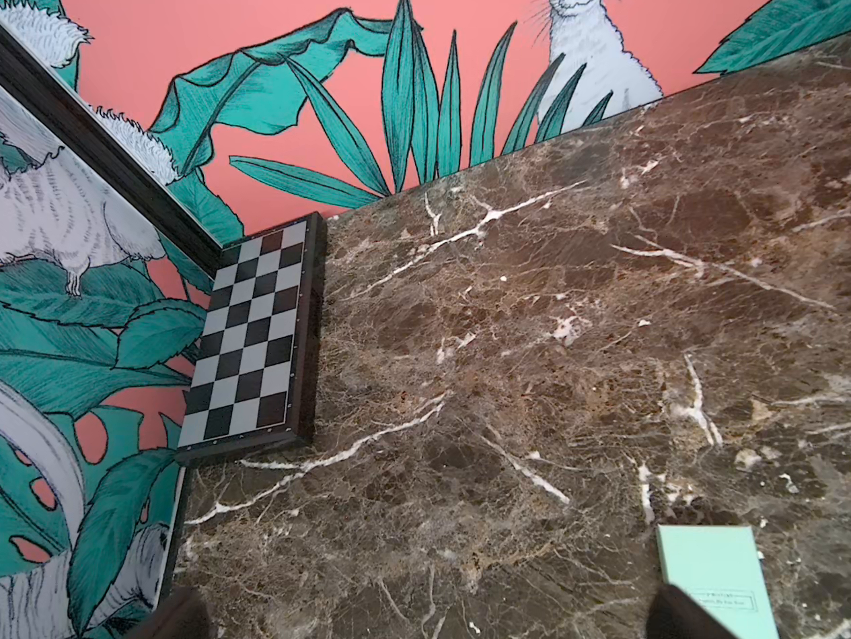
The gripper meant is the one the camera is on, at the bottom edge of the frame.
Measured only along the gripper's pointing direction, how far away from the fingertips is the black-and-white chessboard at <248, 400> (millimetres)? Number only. 331
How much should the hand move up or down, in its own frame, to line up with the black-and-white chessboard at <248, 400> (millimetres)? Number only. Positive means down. 162
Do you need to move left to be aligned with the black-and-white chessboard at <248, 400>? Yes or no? Yes
